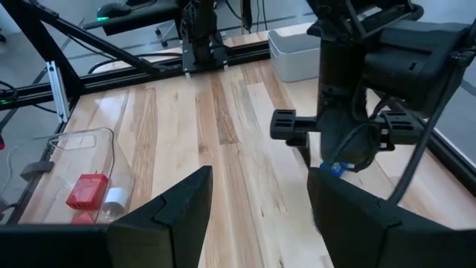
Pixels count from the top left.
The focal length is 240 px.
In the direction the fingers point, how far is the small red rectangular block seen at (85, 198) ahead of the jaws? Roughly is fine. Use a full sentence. The forward offset of the small red rectangular block seen at (85, 198) from the gripper's fingertips along the approach axis is 0.24 meters.
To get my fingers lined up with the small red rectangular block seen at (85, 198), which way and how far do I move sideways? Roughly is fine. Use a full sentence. The left/right displacement of the small red rectangular block seen at (85, 198) relative to the tool tip is 0.26 meters to the left.
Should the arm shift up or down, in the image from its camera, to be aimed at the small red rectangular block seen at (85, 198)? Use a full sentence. To line up on the small red rectangular block seen at (85, 198), the camera view shows the gripper should go down.
